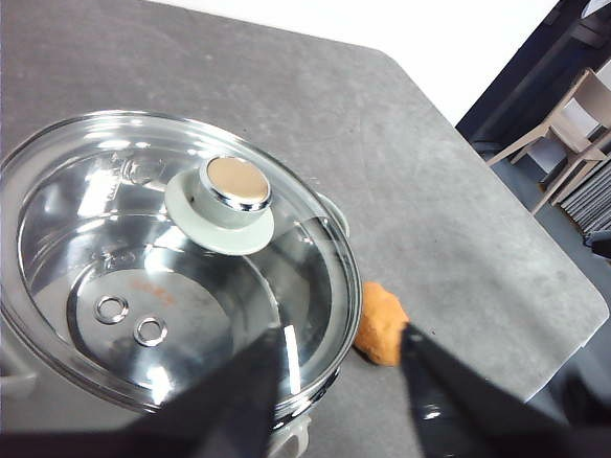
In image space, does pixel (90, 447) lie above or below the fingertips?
In the picture, pixel (90, 447) is below the fingertips.

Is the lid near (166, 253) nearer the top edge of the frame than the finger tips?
Yes.

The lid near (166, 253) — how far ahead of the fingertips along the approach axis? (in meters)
Approx. 0.260 meters.

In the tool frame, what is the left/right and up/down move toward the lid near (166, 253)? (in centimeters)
Move 14.9 centimeters left and 7.8 centimeters down.

